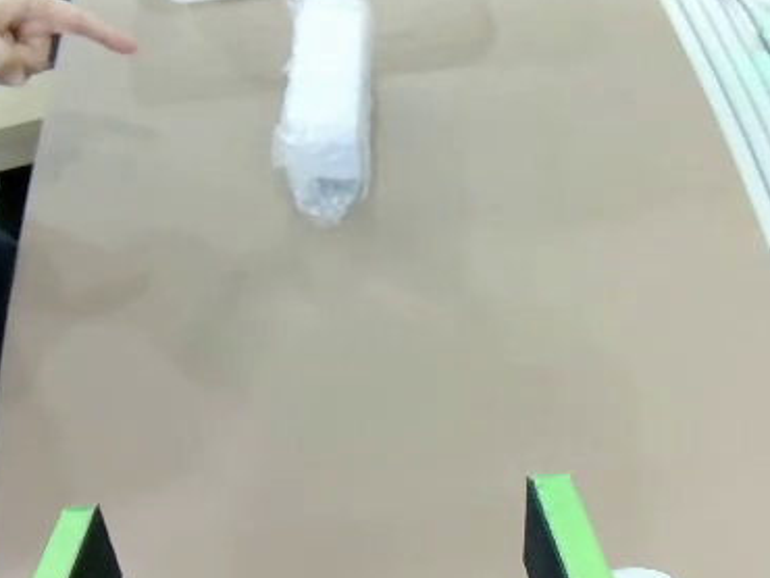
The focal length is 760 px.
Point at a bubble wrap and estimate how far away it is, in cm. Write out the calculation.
Location: (319, 150)
Endpoints: (283, 100), (370, 103)
Apparent size = √((370 − 283)² + (103 − 100)²) = 87 px
True size ≈ 6.4 cm
Depth = focal length × true size ÷ apparent size = 760 × 6.4 ÷ 87 = 55.9 cm
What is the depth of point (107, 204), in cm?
60.7
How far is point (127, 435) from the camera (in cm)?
51.2
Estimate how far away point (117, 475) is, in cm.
49.8
